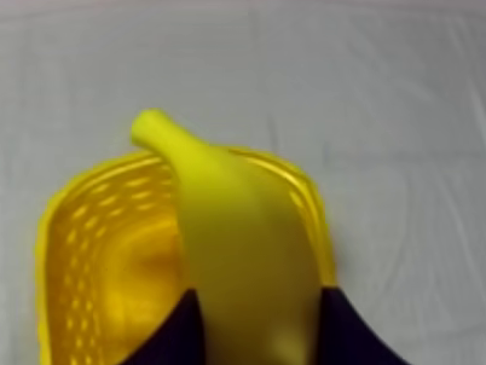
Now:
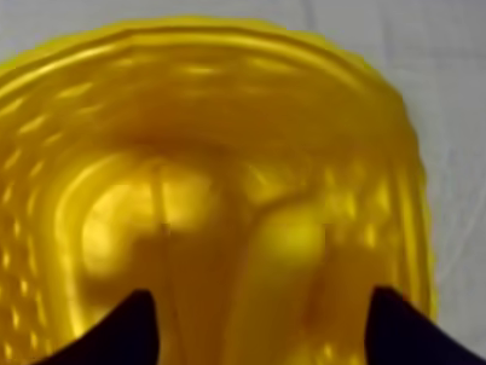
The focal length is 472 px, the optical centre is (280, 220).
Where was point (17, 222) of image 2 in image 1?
[86, 264]
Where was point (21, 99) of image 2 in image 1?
[106, 184]
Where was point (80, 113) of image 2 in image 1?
[133, 197]
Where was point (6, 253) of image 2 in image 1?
[80, 281]
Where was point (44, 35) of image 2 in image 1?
[98, 147]
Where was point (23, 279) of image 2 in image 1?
[89, 301]
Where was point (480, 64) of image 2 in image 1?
[392, 164]
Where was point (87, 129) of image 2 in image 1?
[134, 209]
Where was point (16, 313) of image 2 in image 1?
[84, 321]
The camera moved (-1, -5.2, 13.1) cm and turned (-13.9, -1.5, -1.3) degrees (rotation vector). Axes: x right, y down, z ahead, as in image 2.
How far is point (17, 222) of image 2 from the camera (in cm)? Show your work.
Match in image 1: (86, 264)
Lens distortion: too large to triangulate
Depth by eye ~ 19.7 cm
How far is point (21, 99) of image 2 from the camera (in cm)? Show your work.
Match in image 1: (106, 184)
Lens distortion: too large to triangulate
Depth by eye ~ 14.7 cm
